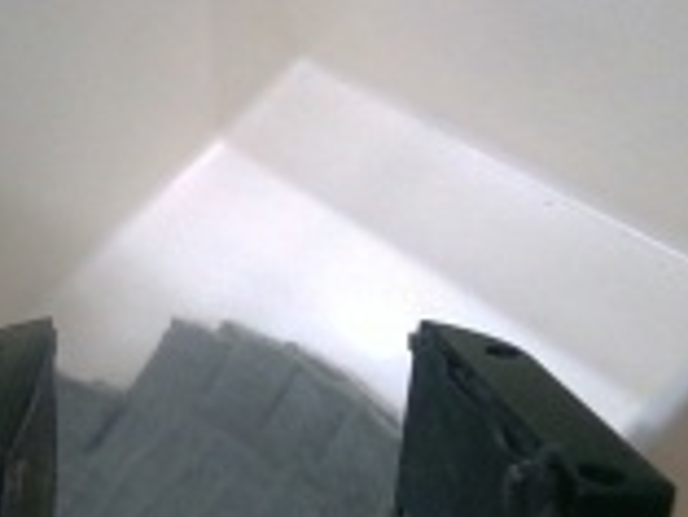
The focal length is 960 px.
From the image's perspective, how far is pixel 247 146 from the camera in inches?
13.63

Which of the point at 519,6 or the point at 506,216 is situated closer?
the point at 519,6

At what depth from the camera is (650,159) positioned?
283 mm

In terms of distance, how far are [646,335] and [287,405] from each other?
0.328 feet

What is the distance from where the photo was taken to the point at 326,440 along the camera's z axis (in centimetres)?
25.9

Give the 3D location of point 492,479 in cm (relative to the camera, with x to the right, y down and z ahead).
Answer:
(1.2, 1.9, 8.4)

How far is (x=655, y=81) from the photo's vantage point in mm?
264

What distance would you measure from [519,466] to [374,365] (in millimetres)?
209

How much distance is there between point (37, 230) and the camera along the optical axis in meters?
0.30

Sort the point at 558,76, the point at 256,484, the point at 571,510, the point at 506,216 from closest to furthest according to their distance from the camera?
the point at 571,510 < the point at 256,484 < the point at 558,76 < the point at 506,216

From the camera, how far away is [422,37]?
309mm

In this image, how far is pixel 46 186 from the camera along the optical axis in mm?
301

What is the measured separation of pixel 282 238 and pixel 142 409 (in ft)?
0.25

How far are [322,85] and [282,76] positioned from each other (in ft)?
0.05

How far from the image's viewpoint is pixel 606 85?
275 mm

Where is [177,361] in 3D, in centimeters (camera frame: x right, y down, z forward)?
(-5.1, 3.1, 28.8)

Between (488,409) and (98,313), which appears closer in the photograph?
(488,409)

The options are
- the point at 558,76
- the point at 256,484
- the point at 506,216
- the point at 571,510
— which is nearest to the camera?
the point at 571,510

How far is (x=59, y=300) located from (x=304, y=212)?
3.49 inches

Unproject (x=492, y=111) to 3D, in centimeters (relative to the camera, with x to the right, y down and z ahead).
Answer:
(4.3, -4.4, 31.1)

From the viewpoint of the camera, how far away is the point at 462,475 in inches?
3.57

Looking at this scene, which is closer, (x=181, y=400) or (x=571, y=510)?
(x=571, y=510)
